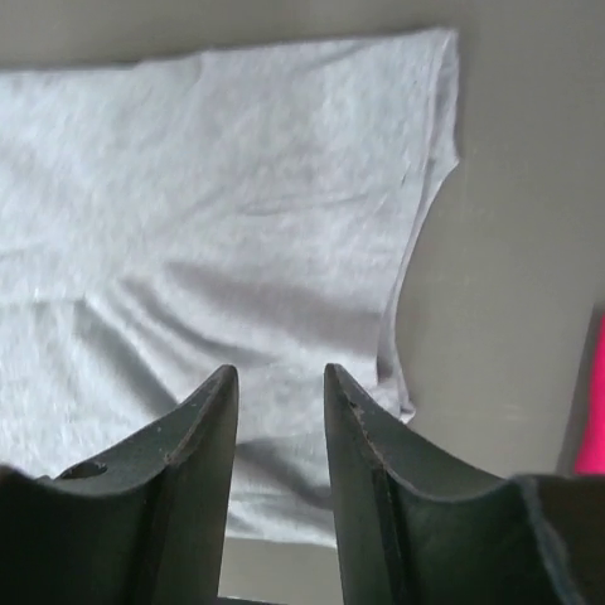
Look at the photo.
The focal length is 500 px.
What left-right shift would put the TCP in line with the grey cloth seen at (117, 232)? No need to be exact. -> 10 cm to the left.
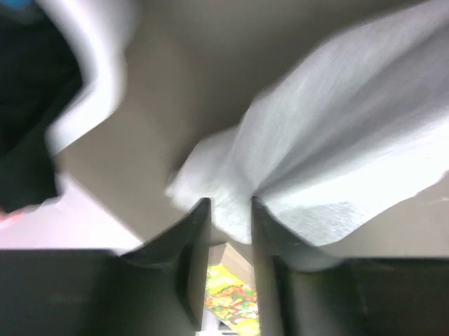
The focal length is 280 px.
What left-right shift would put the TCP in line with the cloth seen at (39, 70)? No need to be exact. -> 12 cm to the left.
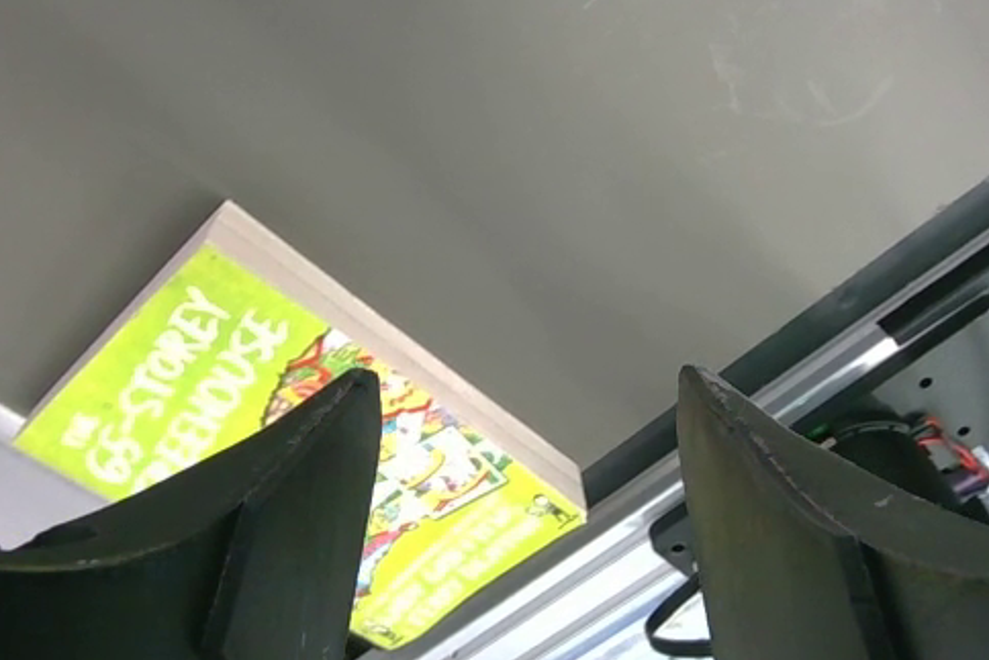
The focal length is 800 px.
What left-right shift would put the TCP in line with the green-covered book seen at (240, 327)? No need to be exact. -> 10 cm to the left.
